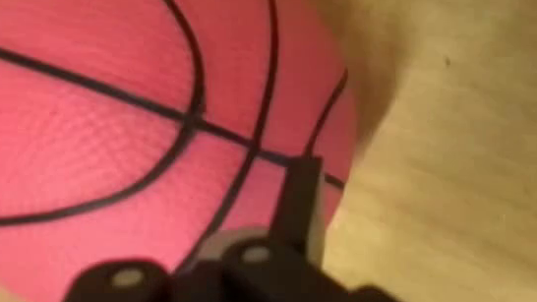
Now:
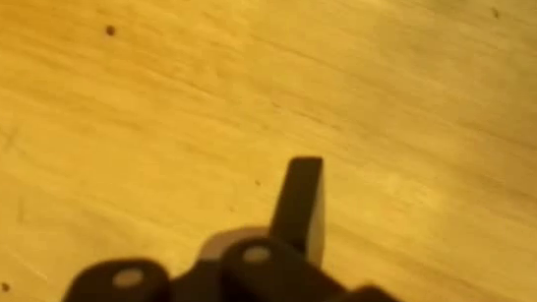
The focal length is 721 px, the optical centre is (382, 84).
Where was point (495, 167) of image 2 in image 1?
[439, 206]
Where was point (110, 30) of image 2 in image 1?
hidden
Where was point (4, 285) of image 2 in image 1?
out of view
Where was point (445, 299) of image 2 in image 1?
out of view
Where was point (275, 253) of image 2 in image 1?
on the gripper
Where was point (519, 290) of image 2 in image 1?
out of view
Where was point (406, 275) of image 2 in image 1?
out of view
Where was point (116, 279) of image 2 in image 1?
on the gripper
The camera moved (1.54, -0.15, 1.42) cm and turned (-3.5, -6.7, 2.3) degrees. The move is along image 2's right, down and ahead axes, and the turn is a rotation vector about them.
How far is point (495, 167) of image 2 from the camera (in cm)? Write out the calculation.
Same point in image 1: (439, 206)
Lens distortion: small
Without the rotation = (439, 206) rotated by (3.5, 6.7, -2.3) degrees = (528, 159)
Disparity in x = 528 - 495 = 33 px
Pixels from centre = 528 - 382 = 146 px
Depth = (focal length · move right - pixels from centre · move ahead) / disparity = (721 · 1.54 - 146 · 1.42) / 33 = (1110.34 - 207.32) / 33 = 903.02 / 33 = 27.4 cm
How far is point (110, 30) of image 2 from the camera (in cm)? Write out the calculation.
Same point in image 1: hidden, so can't triangulate
Depth ≈ 28.4 cm
